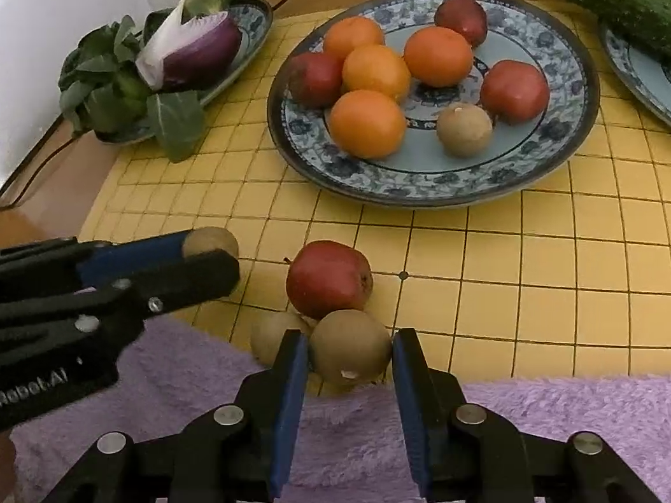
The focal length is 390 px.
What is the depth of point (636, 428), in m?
0.10
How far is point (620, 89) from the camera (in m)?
0.17
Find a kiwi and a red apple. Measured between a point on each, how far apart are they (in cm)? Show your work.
Kiwi: pixel (349, 345), depth ~ 11.6 cm
Red apple: pixel (328, 276), depth ~ 13.3 cm
Difference across the image ~ 2.1 cm
Depth difference = 13.3 - 11.6 = 1.7 cm
Total distance = sqrt(difference across the image**2 + depth difference**2) = sqrt(2.1**2 + 1.7**2) = 2.7 cm
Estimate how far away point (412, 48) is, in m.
0.18
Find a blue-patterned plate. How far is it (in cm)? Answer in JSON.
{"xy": [420, 176], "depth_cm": 16.8}
